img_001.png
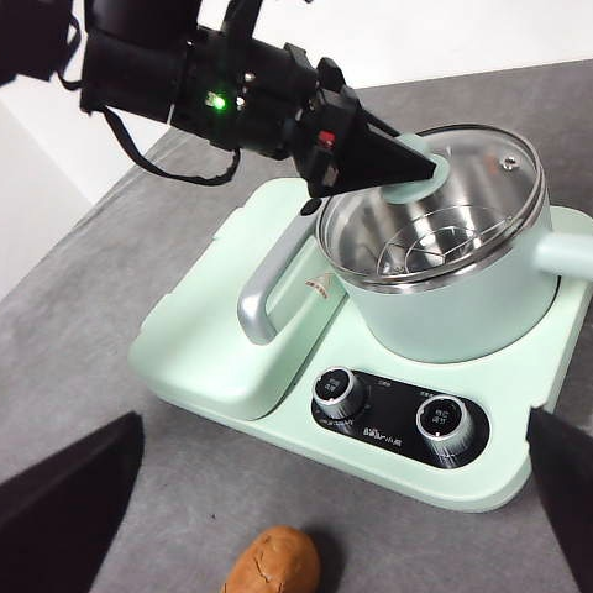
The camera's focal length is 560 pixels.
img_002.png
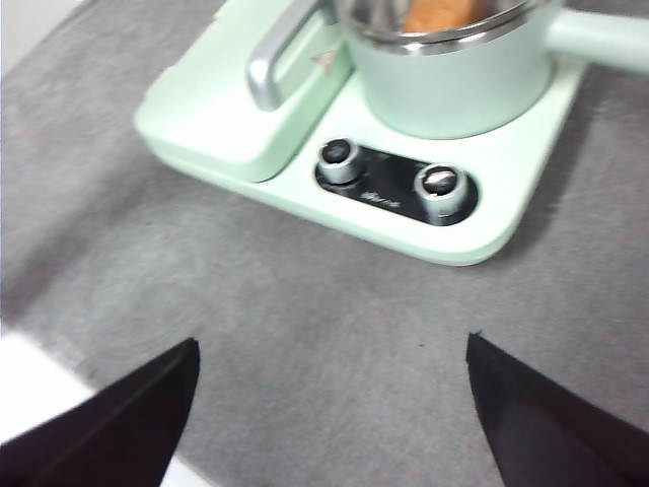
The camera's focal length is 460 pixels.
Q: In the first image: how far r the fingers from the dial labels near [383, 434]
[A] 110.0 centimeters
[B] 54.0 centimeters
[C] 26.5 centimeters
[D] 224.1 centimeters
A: [C] 26.5 centimeters
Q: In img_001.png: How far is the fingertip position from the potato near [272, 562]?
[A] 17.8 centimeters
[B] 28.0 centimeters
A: [B] 28.0 centimeters
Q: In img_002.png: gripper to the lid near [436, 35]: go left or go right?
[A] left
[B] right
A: [B] right
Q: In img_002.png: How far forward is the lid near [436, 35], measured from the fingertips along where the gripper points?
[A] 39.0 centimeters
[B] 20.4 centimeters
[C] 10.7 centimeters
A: [B] 20.4 centimeters
